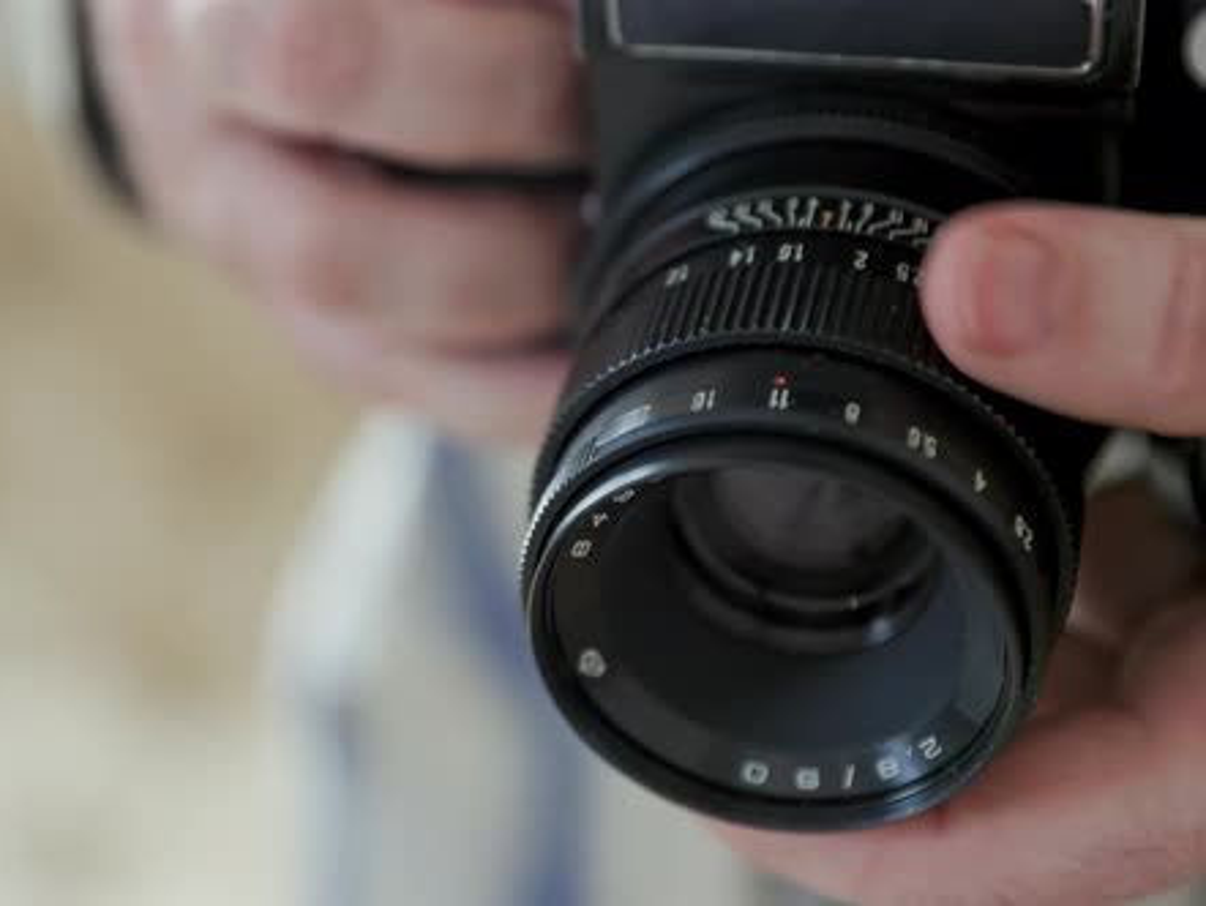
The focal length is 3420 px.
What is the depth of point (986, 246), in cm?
36.6
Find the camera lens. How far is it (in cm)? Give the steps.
Position in the image: (792, 487)
Opposite edges: (776, 115), (809, 825)
Size in pixels = sqrt((809 - 776)^2 + (825 - 115)^2) = 711 px
Real size: about 8.3 cm
Depth = focal length * real size / size in pixels = 3420 * 8.3 / 711 = 39.9 cm
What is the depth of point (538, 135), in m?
0.46
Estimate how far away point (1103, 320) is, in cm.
36.5
